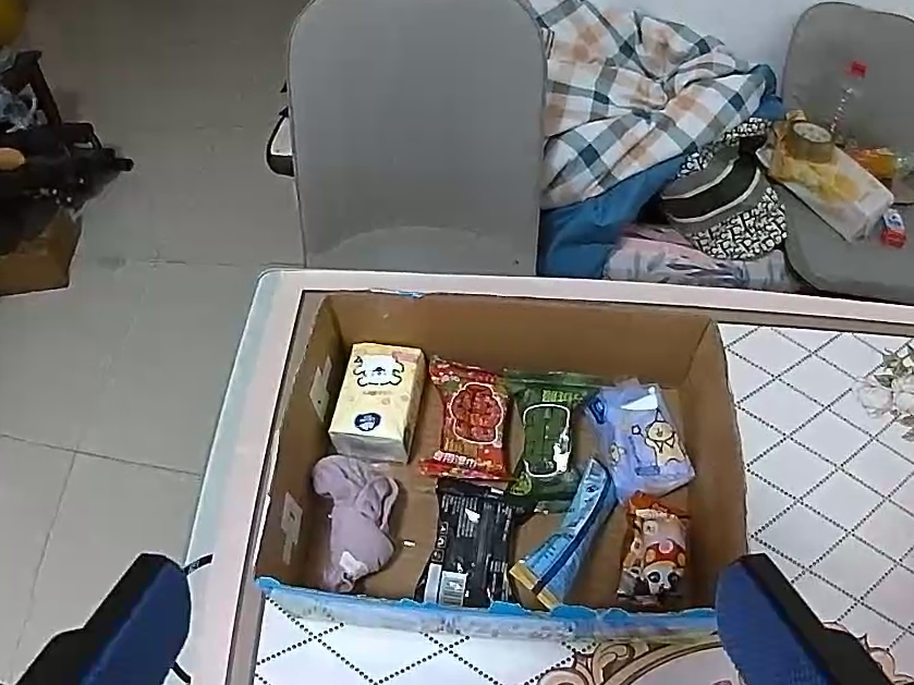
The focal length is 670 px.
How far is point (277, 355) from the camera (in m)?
0.63
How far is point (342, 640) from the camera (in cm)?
48.8
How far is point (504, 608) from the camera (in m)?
0.39
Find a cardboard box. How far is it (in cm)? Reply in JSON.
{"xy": [36, 267], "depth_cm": 156.9}
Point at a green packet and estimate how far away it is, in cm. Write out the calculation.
Pixel: (544, 399)
Opposite edges: (549, 504), (552, 373)
Size in pixels = sqrt((552 - 549)^2 + (504 - 373)^2) = 131 px
Physical size: about 10.9 cm
Depth = focal length * physical size / size in pixels = 670 * 10.9 / 131 = 55.7 cm
